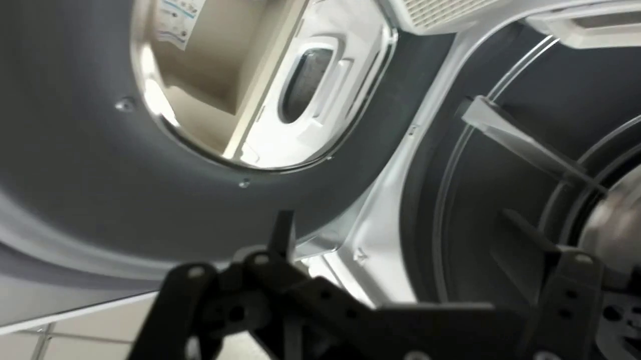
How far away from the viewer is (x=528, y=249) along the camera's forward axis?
133 mm

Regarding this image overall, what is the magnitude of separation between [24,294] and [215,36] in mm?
4063

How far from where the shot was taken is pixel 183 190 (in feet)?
0.932

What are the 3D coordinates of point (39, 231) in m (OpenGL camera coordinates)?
(-0.161, -0.028, -0.208)

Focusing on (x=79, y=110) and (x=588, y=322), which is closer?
(x=588, y=322)

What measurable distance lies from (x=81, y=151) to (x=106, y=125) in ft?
0.069

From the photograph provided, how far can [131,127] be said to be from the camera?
0.232 m

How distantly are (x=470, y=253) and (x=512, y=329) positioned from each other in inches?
26.56

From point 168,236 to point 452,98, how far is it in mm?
486

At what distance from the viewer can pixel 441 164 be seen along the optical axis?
0.648 m

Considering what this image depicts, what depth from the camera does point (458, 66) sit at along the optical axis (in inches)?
22.10

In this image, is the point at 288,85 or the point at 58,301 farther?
the point at 288,85

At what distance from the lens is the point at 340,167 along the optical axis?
47.5 centimetres

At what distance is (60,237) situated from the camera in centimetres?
21.8

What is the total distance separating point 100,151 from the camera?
0.227 meters

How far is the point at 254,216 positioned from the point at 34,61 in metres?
0.211

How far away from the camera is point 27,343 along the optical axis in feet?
2.714

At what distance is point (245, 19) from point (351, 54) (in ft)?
11.954

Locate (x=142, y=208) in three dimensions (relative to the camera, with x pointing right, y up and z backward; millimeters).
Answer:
(-130, -20, -264)

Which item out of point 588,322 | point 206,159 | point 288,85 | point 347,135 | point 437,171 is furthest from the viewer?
point 288,85

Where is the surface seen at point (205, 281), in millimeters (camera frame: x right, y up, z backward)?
(-33, -28, -104)

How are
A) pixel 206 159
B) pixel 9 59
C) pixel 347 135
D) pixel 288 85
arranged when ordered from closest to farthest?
pixel 9 59, pixel 206 159, pixel 347 135, pixel 288 85

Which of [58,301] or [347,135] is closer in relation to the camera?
[58,301]
